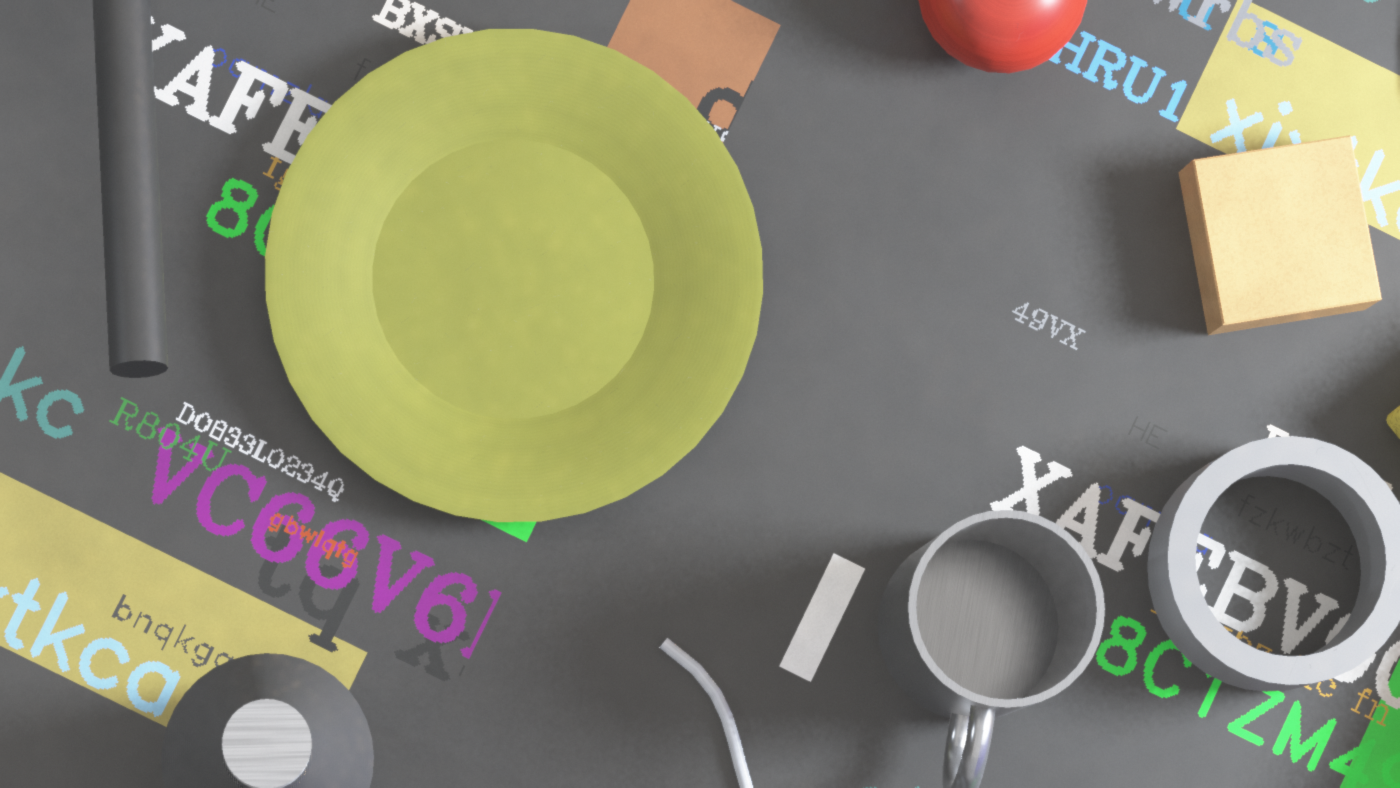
Query: Is the bottle at column 267, row 729 further back in the scene than the box at column 1279, row 235?
Result: no
Query: Give the depth of the plate at column 514, row 275 relative to the camera.
Result: Seen from the camera, the plate at column 514, row 275 lies at a depth of 2.05 m.
Query: Give an estimate of the distance between the plate at column 514, row 275 and the mug at column 989, row 626.
Result: Measured point to point, the plate at column 514, row 275 and the mug at column 989, row 626 are 0.24 m apart.
